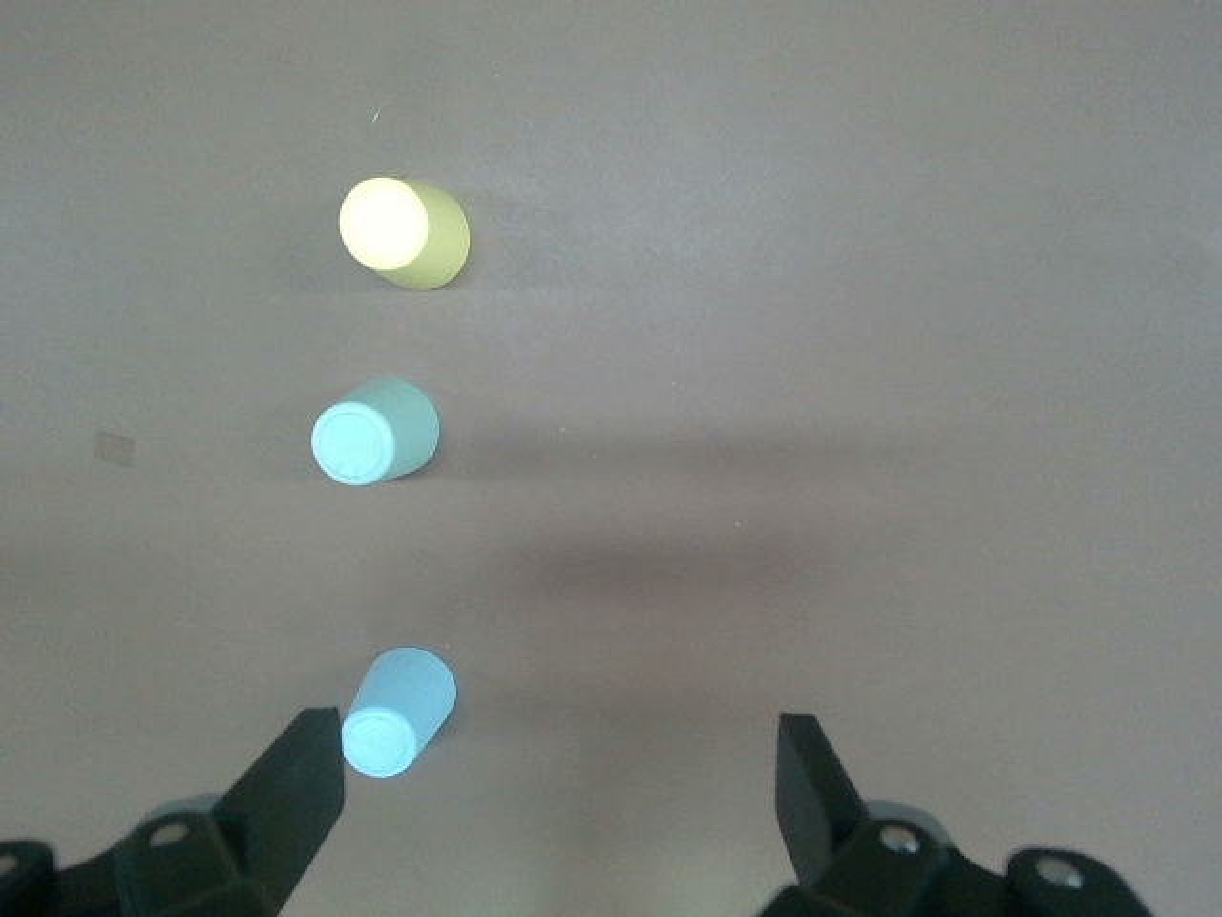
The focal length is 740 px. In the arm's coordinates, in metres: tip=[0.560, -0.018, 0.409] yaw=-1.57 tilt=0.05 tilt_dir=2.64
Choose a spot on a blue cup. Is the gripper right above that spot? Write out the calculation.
Blue cup: pixel (405, 698)
Where the gripper would land: (610, 452)
Offset right in the image ≈ -0.153 m
Offset up in the image ≈ -0.173 m
Image right, in the arm's axes = (cos(yaw), sin(yaw)) = (cos(-1.57), sin(-1.57)) = (0.001, -1.000)
Image up, in the arm's axes = (-sin(yaw), cos(yaw)) = (1.000, 0.001)
Move = offset right * image right + offset up * image up = -0.153 * (0.001, -1.000) + (-0.173) * (1.000, 0.001) = (-0.173, 0.153) m
New position = tip + move = (0.560, -0.018) + (-0.173, 0.153) = (0.387, 0.135) m
Length of the move = sqrt((-0.173)^2 + 0.153^2) = 0.231 m
Lined up (within 0.02 m)? 0.231 >= 0.02, so no
